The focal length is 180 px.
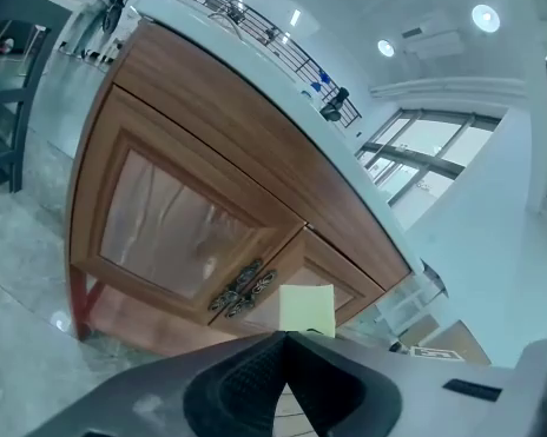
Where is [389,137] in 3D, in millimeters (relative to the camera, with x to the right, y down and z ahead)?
(3108, -2320, 4238)

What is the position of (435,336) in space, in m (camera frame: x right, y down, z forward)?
(1.739, 1.197, 1.222)

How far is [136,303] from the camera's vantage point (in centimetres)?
42.2

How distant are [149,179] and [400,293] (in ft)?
7.585

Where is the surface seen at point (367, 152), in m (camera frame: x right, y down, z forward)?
(2.605, -1.933, 4.645)

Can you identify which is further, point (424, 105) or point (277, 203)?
point (424, 105)

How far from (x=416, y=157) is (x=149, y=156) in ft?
14.839

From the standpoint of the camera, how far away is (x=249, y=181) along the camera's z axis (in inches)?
7.78

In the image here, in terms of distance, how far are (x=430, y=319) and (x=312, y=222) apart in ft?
7.553

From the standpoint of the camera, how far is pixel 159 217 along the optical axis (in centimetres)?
20.6

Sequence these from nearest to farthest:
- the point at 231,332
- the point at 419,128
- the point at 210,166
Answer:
1. the point at 210,166
2. the point at 231,332
3. the point at 419,128

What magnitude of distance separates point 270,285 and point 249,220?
0.391ft

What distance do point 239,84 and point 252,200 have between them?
0.121 m

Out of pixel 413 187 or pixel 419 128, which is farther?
pixel 419 128

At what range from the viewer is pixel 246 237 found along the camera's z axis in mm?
231

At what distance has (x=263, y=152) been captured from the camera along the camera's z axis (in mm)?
185

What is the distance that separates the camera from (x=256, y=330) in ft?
1.099

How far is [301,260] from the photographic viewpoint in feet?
0.847

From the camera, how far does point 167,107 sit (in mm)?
152

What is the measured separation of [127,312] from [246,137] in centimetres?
57.7

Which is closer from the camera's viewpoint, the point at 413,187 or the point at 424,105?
the point at 413,187

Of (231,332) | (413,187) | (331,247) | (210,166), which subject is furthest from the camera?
(413,187)

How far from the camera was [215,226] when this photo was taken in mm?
221
